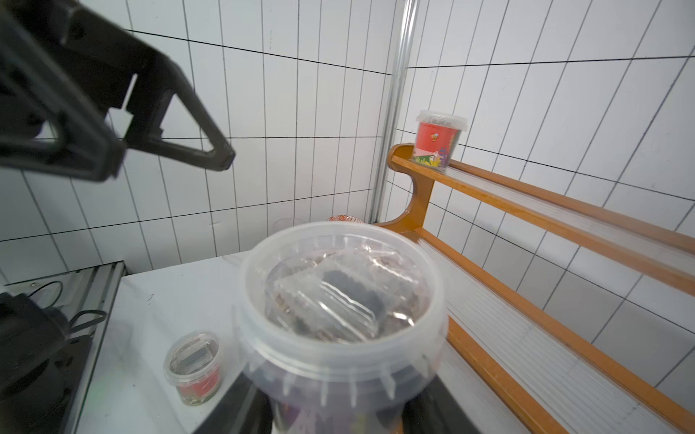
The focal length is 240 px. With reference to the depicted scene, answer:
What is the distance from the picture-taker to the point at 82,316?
16.31 inches

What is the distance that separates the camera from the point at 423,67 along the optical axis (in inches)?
26.41

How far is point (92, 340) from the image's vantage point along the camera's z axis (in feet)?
1.25

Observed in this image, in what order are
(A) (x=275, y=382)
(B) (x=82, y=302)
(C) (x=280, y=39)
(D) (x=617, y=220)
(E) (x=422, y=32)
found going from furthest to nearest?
(E) (x=422, y=32) → (C) (x=280, y=39) → (B) (x=82, y=302) → (D) (x=617, y=220) → (A) (x=275, y=382)

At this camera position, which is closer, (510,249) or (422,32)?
(510,249)

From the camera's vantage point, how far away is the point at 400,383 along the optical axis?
0.215ft

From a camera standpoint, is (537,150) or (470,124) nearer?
(537,150)

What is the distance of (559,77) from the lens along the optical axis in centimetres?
42.9

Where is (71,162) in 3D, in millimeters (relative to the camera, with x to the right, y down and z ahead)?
(-95, -18, 87)

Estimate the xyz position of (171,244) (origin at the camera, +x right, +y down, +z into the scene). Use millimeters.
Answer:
(-410, 63, 600)

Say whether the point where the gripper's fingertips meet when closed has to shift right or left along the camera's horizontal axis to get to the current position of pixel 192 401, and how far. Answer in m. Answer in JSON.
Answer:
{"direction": "left", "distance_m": 0.194}

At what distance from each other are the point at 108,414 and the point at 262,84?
0.59 metres

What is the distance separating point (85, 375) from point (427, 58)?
2.974 feet

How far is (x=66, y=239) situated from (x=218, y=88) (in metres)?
0.42

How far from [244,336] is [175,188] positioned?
603mm

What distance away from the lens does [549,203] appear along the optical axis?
270 mm

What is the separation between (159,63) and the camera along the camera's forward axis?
0.15 metres

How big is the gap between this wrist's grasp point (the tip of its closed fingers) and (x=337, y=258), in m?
0.04

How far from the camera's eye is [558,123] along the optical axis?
0.44 metres

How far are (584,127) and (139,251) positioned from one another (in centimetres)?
92.3

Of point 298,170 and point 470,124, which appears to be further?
point 298,170

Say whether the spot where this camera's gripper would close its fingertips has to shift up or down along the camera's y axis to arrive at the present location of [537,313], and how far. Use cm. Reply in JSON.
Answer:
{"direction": "down", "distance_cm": 6.4}

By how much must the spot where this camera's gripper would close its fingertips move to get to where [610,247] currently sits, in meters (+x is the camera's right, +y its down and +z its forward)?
(0.200, -0.030, 0.083)

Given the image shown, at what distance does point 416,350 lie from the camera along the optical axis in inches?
2.73

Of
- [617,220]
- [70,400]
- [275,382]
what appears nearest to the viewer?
[275,382]

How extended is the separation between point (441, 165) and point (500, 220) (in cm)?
29.9

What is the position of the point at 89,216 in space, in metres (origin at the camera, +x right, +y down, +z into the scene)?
(-0.509, 0.000, 0.499)
